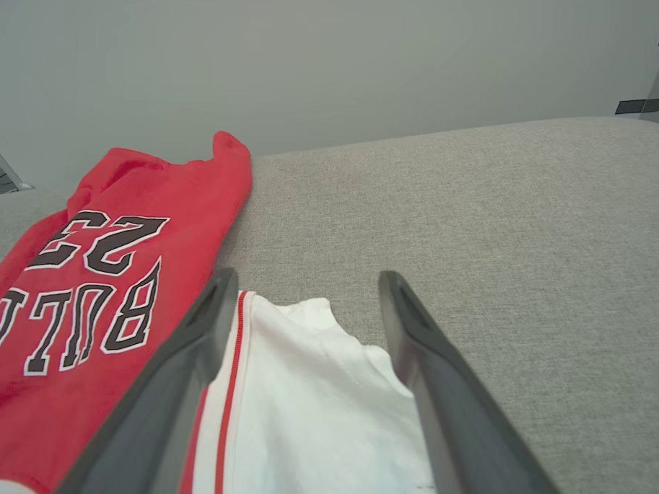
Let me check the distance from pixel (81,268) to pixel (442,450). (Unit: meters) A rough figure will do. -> Approx. 0.27 meters
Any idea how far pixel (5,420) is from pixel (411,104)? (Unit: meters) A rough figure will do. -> Approx. 0.58 meters
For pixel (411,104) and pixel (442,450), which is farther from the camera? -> Pixel (411,104)
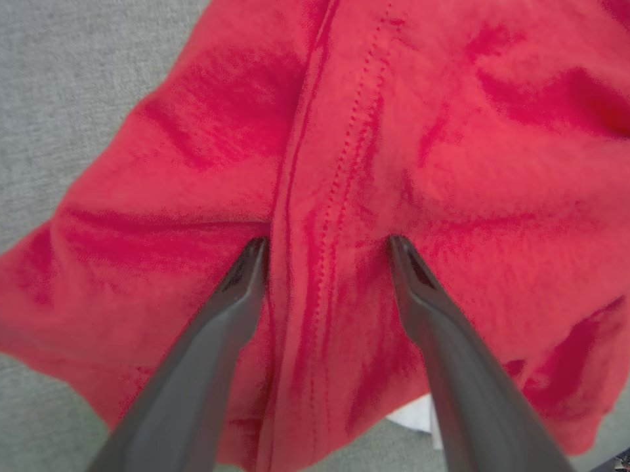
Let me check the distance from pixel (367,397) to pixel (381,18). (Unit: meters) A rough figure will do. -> Approx. 0.12 meters
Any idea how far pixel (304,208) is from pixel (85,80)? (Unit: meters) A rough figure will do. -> Approx. 0.08 meters
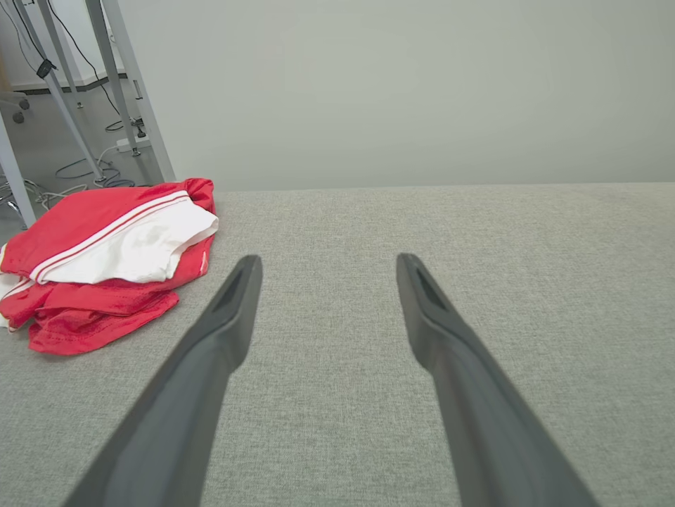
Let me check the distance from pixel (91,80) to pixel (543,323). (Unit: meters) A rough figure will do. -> Approx. 3.41 meters
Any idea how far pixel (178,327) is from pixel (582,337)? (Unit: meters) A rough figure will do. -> Approx. 0.31 meters
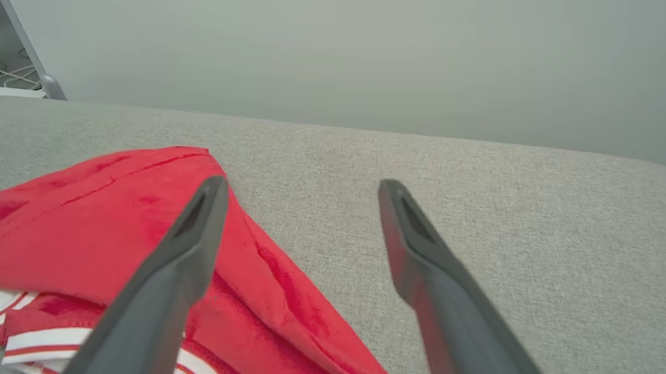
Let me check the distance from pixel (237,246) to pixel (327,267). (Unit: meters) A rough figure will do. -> Approx. 0.07 meters
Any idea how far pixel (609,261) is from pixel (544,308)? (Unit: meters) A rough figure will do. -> Approx. 0.08 meters
